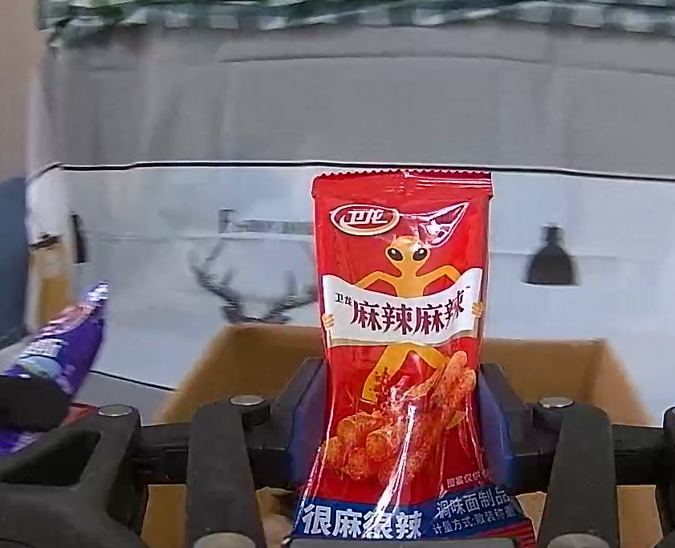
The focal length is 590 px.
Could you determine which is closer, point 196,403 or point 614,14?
point 196,403

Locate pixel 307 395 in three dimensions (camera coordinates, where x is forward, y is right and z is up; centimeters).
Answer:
(11.6, -0.6, -2.4)

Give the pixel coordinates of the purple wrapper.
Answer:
[60, 347]

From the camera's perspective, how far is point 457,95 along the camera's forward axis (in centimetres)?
63.5

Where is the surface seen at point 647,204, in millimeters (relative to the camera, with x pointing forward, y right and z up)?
(589, 335, 72)

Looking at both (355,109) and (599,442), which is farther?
(355,109)

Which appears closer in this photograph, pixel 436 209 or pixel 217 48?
pixel 436 209

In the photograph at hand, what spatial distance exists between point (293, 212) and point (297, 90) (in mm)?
142

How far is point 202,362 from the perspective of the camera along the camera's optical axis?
39.3cm

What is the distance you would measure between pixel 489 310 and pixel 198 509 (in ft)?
1.911

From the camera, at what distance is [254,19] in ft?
2.160

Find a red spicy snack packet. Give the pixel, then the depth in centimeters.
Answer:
(400, 306), 13.4 centimeters

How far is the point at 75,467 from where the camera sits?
0.083 meters

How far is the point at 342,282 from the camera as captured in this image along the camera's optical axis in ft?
0.451

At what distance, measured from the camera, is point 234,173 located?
700 millimetres

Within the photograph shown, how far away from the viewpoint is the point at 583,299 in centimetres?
59.5

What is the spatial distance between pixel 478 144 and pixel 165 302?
1.327ft

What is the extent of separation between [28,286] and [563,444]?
68.1cm

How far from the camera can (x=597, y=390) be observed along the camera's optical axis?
39.8 cm
